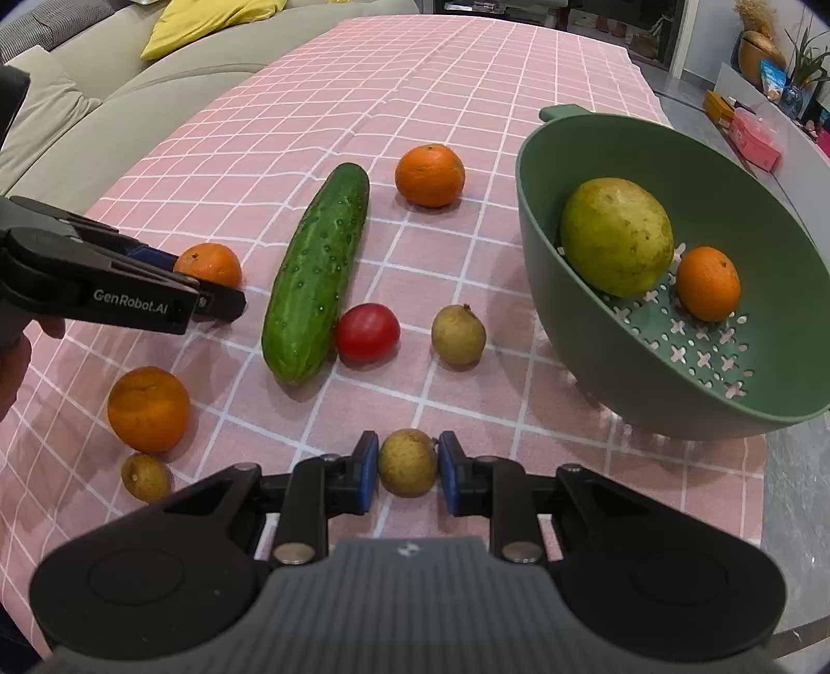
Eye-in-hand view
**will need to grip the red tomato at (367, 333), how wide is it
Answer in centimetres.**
3.1

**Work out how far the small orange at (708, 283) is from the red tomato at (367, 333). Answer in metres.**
0.196

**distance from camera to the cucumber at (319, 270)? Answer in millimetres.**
184

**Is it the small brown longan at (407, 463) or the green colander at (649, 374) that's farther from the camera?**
small brown longan

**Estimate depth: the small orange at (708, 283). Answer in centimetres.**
17.5

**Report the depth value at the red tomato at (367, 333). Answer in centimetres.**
18.0

